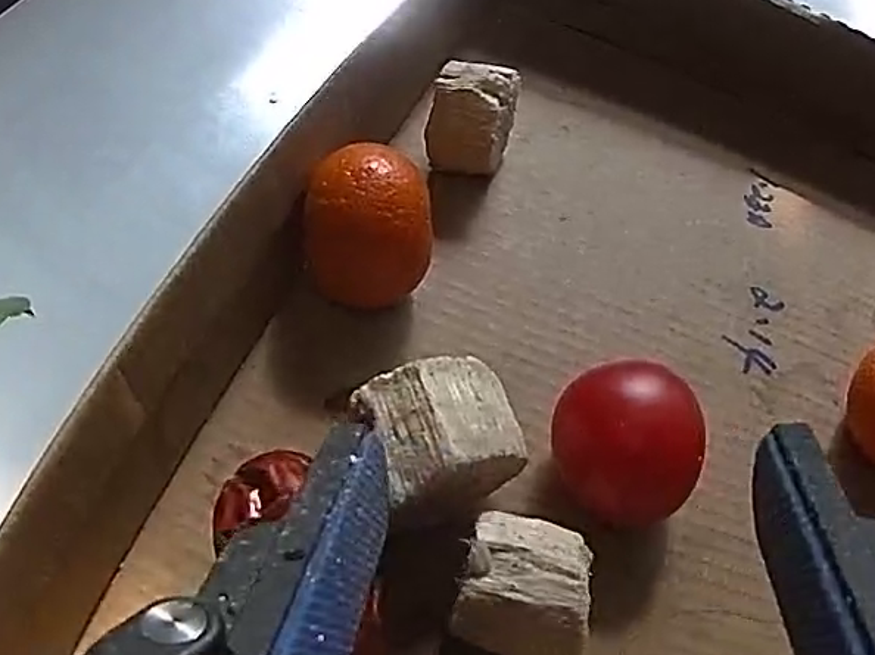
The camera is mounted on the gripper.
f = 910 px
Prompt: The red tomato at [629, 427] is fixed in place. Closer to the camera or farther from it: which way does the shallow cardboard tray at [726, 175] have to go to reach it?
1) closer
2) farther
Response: 1)

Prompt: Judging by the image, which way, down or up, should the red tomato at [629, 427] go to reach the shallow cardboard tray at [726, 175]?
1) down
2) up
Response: 2)

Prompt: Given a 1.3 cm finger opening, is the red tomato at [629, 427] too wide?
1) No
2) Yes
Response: 2)

